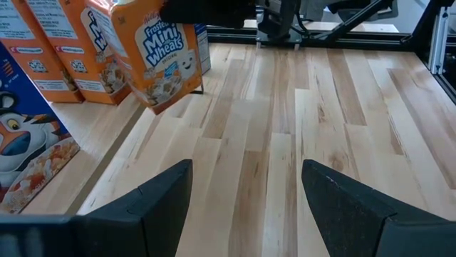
**Question:** After going 30 cm forward, am I still short of the orange box near column 154, row 46? Return JSON.
**Answer:** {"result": false}

**Question:** Shift needed to aim at the orange box near column 154, row 46, excluding any forward motion? Answer in cm. Return JSON. Count right and up as positive.
**Answer:** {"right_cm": -7.9, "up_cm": 5.6}

